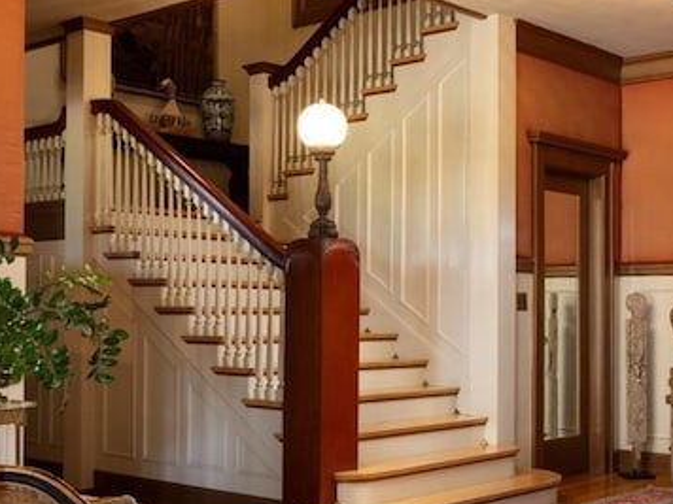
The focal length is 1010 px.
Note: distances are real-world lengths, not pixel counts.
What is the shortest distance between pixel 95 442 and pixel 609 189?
3726 mm

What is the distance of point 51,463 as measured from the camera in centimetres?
637

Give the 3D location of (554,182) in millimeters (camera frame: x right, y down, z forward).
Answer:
(1425, -457, 6553)

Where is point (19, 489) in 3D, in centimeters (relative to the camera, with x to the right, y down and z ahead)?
(-61, 46, 201)

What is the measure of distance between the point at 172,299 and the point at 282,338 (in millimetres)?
927

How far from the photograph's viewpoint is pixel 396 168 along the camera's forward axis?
650 cm

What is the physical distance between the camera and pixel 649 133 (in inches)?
270

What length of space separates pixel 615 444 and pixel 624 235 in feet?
4.76

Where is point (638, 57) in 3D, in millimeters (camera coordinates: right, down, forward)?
(2069, -1338, 6883)

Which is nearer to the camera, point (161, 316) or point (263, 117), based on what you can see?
point (161, 316)

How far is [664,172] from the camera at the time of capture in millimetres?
6766

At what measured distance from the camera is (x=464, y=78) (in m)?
6.13

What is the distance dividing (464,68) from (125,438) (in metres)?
2.97

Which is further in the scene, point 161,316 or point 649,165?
point 649,165

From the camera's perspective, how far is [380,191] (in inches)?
260

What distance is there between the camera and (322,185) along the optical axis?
193 inches

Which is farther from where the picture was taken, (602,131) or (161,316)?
(602,131)

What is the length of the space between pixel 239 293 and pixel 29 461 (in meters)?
2.09

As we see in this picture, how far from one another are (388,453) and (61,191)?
2618mm

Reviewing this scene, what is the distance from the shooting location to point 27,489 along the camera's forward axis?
2.02m

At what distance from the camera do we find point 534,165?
618cm
